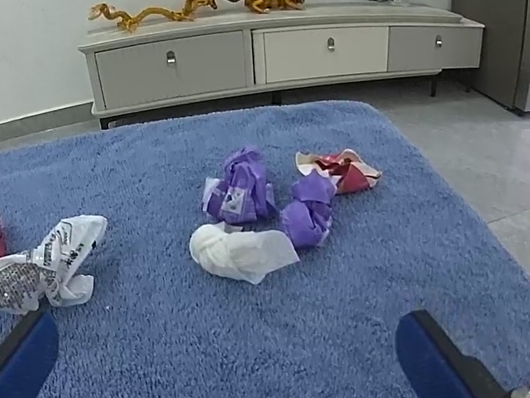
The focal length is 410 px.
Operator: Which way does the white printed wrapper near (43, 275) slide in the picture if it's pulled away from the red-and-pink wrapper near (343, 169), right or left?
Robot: left
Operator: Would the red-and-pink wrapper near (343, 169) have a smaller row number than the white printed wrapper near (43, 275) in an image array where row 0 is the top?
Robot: yes
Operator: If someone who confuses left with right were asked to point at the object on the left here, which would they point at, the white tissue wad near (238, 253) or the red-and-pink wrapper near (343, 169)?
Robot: the red-and-pink wrapper
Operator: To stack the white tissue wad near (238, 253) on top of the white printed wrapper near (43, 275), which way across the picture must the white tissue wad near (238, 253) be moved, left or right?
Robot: left
